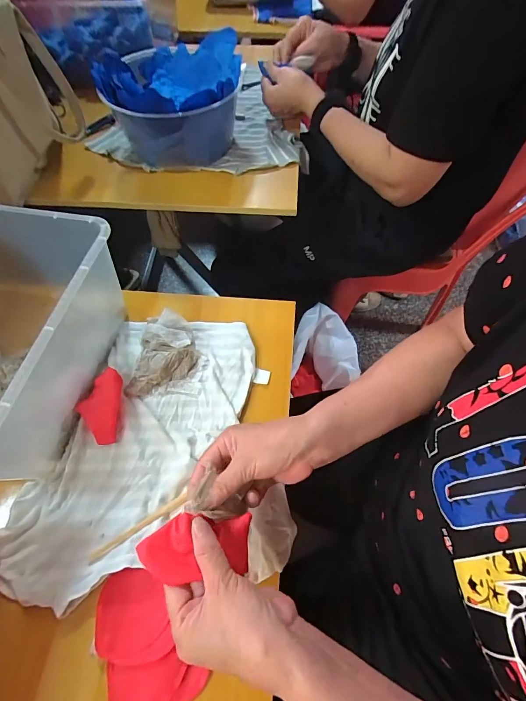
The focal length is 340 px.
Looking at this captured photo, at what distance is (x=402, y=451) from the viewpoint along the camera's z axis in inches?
15.15

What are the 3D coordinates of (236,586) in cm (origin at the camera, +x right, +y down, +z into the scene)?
(-2.0, 18.2, 25.9)

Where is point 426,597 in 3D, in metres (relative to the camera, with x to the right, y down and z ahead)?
(0.159, 0.241, 0.328)

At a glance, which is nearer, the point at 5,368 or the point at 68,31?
the point at 5,368

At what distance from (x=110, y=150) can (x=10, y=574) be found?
652 mm

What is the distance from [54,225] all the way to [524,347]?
18.95 inches

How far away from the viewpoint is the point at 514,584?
0.643ft

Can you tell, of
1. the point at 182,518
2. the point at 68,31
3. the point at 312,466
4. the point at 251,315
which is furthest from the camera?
the point at 68,31

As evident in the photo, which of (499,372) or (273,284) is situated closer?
(499,372)

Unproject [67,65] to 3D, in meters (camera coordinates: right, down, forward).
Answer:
(-0.437, -0.640, 0.754)

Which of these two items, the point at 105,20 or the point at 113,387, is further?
the point at 105,20

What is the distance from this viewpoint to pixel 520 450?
0.671 ft

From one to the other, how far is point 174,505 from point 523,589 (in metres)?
0.304

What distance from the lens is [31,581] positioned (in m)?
0.334

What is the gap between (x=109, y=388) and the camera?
1.325 ft

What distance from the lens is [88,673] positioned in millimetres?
339

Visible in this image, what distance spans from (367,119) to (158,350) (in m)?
0.526

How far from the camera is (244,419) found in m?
0.420

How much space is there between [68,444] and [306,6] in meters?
1.457

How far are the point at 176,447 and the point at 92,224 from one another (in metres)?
0.276

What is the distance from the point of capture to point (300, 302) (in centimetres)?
85.5

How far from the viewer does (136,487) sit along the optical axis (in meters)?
0.379

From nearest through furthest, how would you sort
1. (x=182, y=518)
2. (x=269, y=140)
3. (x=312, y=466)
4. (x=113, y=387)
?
1. (x=182, y=518)
2. (x=312, y=466)
3. (x=113, y=387)
4. (x=269, y=140)
